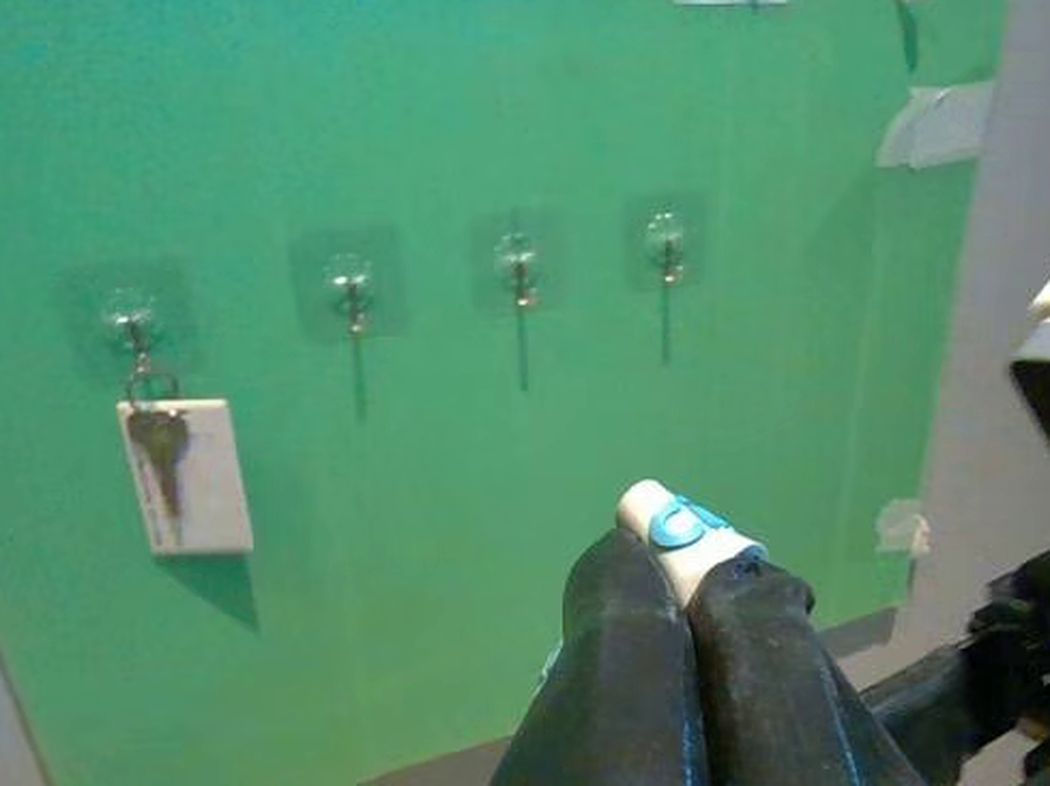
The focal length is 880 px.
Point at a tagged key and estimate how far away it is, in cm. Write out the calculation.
Position in the image: (183, 471)
Edge pixels: (136, 487), (241, 467)
Size in pixels = sqrt((241 - 136)^2 + (487 - 467)^2) = 107 px
Actual size: about 5.0 cm
Depth = focal length * actual size / size in pixels = 880 * 5.0 / 107 = 41.1 cm
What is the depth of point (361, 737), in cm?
53.9
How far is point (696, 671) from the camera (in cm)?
7.5
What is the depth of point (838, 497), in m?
0.656
